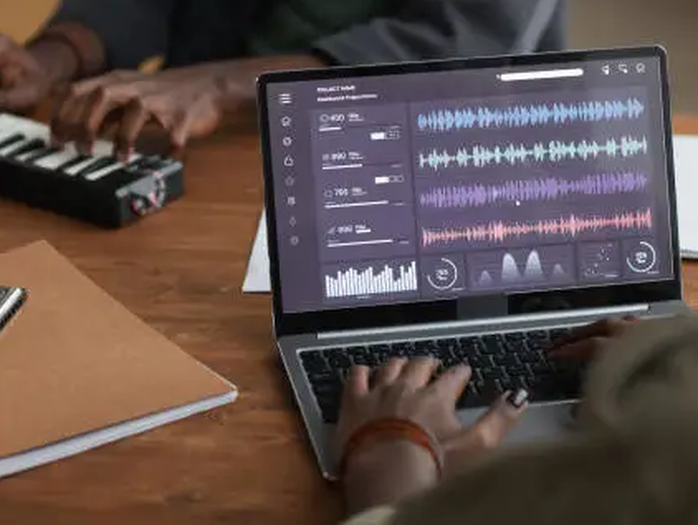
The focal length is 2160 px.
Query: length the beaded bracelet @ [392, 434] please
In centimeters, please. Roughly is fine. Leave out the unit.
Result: 7
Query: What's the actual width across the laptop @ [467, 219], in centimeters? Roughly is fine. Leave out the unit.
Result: 35
